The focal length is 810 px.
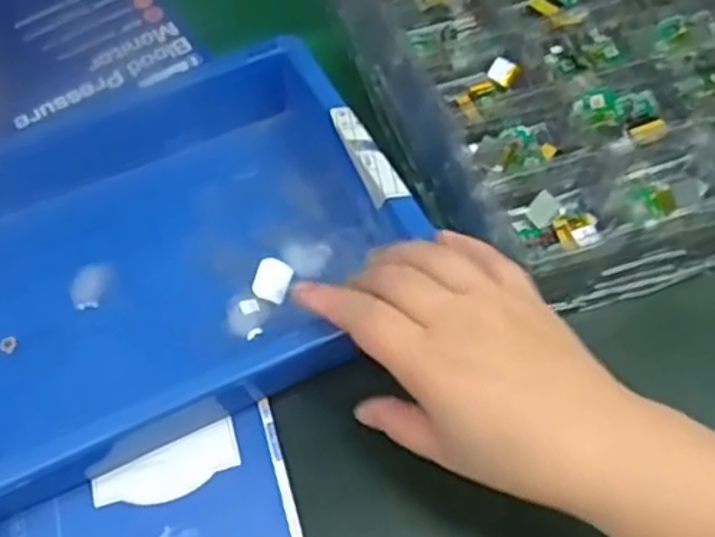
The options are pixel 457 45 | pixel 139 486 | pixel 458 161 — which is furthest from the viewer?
pixel 457 45

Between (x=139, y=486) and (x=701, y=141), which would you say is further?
(x=701, y=141)

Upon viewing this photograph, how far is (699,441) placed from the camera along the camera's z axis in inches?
13.27

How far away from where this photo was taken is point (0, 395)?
1.424 feet

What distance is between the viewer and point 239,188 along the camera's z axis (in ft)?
1.65

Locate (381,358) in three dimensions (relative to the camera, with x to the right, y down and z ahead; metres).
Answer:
(0.010, 0.040, 0.366)

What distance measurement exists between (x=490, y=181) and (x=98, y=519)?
28.1 cm

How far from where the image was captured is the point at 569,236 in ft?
1.50

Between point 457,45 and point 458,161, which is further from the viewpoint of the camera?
point 457,45

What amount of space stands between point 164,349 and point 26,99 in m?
0.25

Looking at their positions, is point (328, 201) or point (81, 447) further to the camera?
point (328, 201)

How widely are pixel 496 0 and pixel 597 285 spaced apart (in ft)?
0.70

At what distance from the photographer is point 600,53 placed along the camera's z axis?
1.759 feet

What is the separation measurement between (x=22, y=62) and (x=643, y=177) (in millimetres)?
447

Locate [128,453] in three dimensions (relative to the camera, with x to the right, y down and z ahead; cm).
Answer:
(-12.3, 9.9, 43.3)

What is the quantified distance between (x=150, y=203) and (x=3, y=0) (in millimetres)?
266

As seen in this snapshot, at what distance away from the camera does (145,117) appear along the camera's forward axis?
1.641ft

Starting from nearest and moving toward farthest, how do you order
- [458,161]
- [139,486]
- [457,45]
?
[139,486]
[458,161]
[457,45]

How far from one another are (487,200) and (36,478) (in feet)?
0.94

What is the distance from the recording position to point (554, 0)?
1.827 feet

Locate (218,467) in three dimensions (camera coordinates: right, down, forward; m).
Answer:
(-0.073, 0.104, 0.429)

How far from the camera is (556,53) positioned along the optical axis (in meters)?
0.54

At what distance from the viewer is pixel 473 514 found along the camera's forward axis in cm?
42.8
